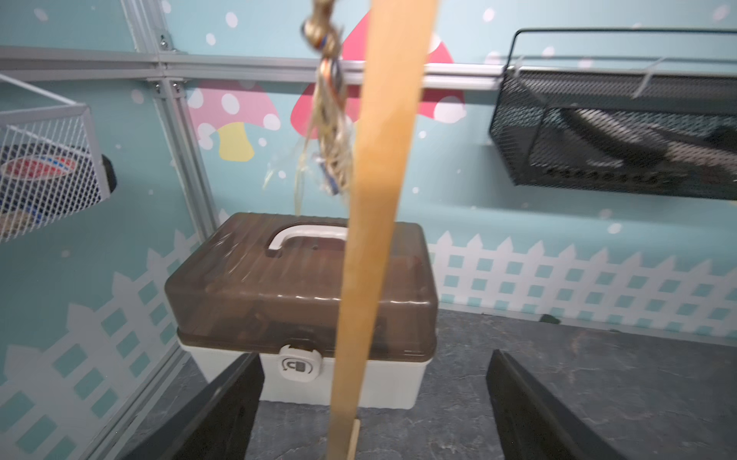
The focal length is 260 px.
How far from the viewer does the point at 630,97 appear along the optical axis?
0.34 meters

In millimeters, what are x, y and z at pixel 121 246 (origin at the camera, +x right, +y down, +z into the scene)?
(-386, 34, 394)

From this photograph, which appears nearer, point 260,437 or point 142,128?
point 260,437

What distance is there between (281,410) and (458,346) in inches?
12.31

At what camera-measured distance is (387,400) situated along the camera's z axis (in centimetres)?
35.6

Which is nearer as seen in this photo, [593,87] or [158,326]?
[593,87]

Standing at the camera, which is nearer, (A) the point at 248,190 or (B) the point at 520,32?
(B) the point at 520,32

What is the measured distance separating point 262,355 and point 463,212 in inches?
15.56

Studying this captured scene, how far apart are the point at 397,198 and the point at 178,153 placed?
55.2 cm

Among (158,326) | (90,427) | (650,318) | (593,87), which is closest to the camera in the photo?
(593,87)

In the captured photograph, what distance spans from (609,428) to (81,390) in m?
0.76

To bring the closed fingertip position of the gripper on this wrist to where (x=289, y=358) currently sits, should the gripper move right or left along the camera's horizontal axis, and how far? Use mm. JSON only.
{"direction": "left", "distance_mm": 92}

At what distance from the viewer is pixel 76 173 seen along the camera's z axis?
21.6cm

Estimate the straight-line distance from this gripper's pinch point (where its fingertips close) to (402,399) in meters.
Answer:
0.32

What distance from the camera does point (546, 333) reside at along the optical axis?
51.2cm

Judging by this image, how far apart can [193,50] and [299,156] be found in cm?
21.9

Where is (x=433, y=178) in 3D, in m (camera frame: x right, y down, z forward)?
(0.113, -0.076, 0.470)

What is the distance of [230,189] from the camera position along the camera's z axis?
1.698 feet

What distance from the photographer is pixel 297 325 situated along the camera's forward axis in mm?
285

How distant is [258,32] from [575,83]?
0.46m

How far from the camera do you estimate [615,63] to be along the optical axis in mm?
362

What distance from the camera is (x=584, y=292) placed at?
0.54 meters

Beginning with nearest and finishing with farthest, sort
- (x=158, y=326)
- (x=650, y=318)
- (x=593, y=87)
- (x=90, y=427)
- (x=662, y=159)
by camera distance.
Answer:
(x=662, y=159) < (x=593, y=87) < (x=90, y=427) < (x=158, y=326) < (x=650, y=318)

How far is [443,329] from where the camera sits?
509mm

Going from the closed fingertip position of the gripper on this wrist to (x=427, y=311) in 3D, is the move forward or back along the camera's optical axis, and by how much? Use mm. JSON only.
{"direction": "forward", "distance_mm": 182}

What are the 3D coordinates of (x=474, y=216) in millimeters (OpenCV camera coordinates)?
(196, -13, 493)

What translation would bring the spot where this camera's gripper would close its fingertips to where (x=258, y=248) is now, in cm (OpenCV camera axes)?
(-15.1, -1.8, 24.8)
